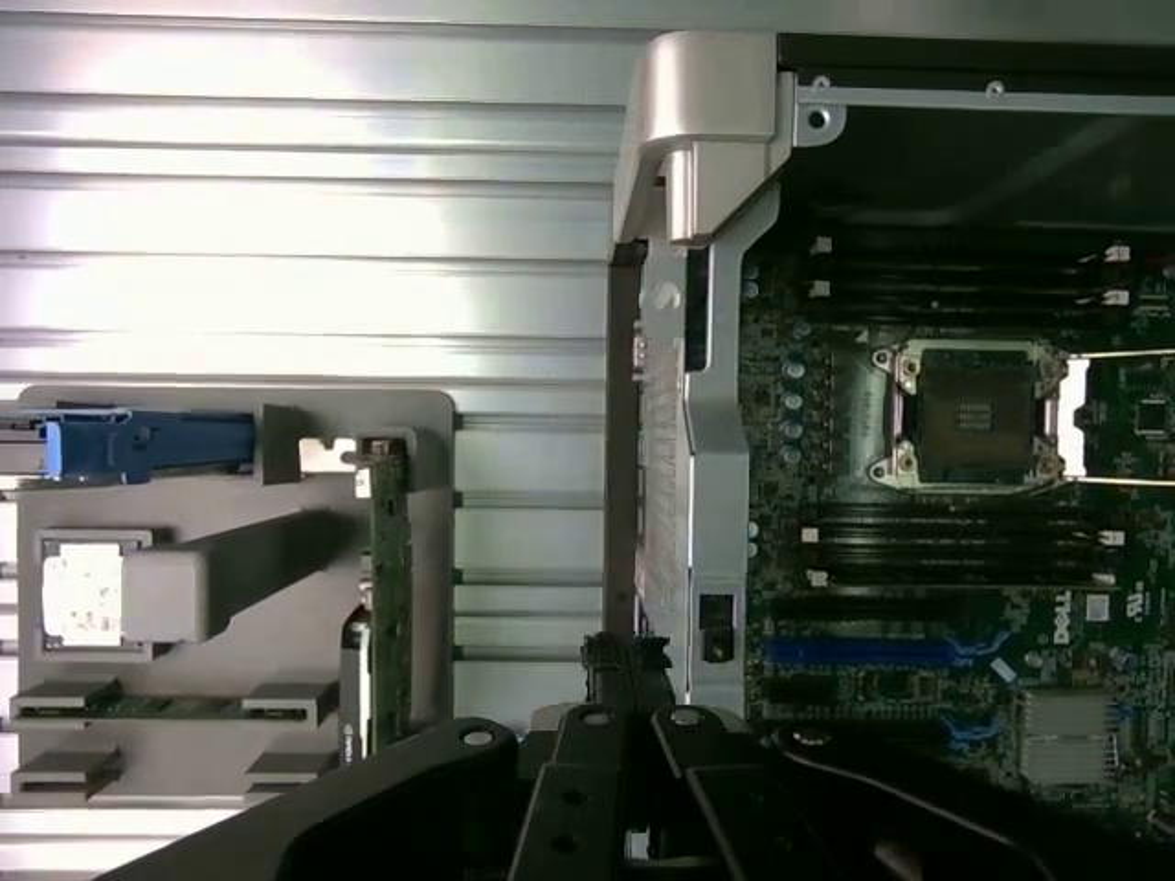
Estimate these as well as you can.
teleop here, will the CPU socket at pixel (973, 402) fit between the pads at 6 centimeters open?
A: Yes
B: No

B

